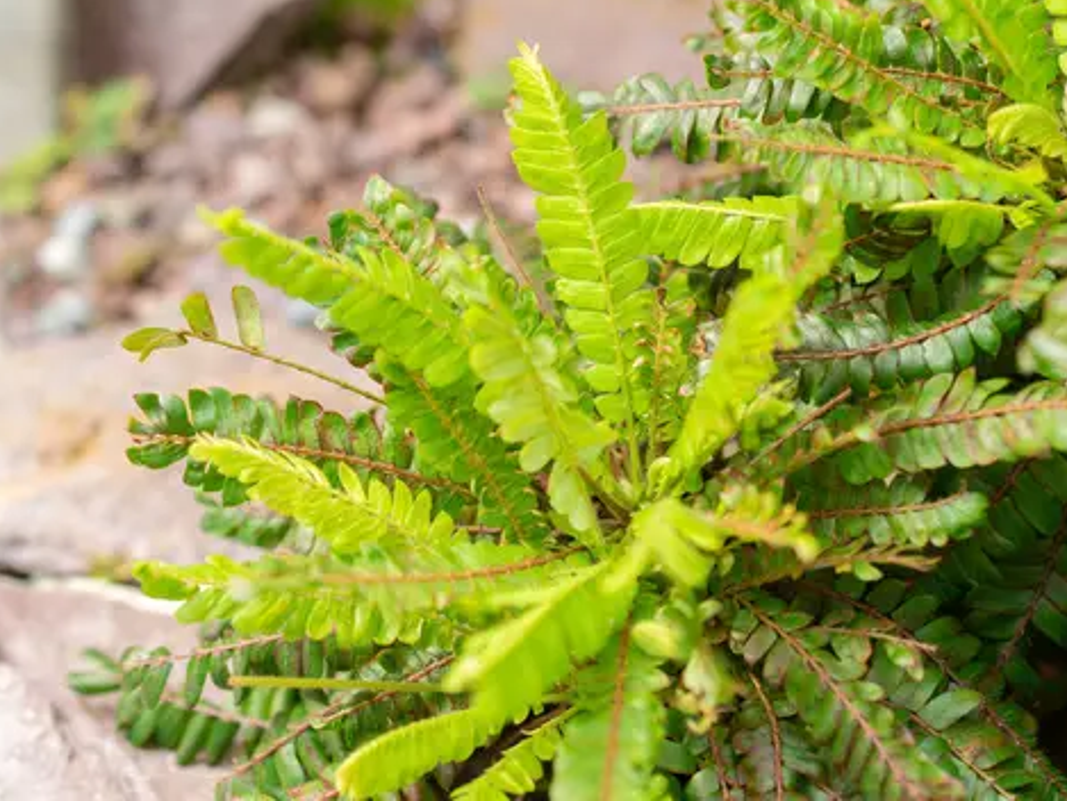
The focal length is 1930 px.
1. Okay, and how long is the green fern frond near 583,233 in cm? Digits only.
11.5
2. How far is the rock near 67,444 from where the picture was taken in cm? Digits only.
73.1
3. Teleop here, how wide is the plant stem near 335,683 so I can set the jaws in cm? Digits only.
0.2
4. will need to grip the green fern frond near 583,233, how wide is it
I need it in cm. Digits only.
2.6
